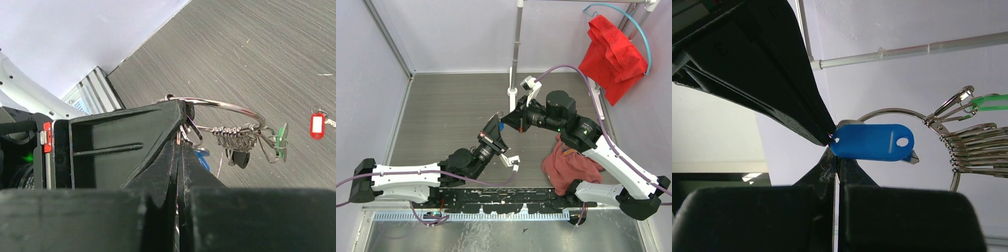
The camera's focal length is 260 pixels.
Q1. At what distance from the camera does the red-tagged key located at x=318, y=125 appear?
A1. 44.8 centimetres.

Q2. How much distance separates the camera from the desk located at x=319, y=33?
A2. 50.9 centimetres.

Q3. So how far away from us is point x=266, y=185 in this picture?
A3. 46.0 centimetres.

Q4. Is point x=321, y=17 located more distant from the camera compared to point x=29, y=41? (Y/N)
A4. N.

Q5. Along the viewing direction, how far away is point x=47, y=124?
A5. 17.7 centimetres.

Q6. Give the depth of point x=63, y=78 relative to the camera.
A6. 79.5 centimetres.

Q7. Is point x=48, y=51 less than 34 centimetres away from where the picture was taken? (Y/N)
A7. N.

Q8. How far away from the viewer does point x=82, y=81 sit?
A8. 82.3 centimetres.

